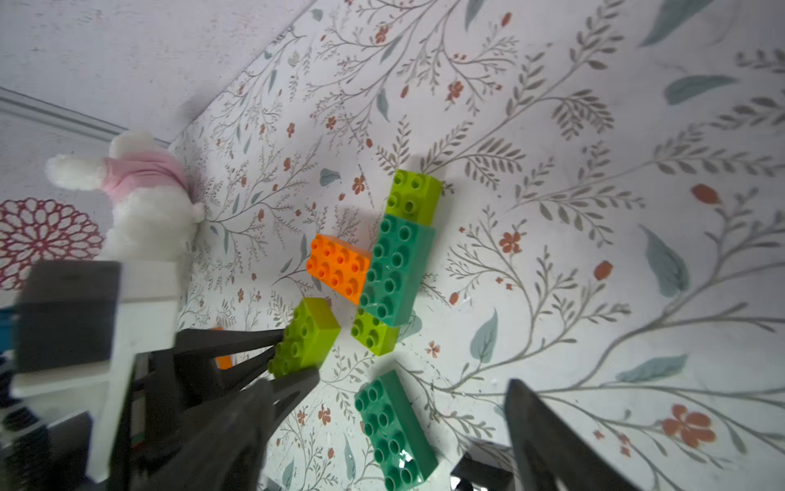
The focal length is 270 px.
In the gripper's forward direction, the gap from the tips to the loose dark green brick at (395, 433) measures 2.1 inches.
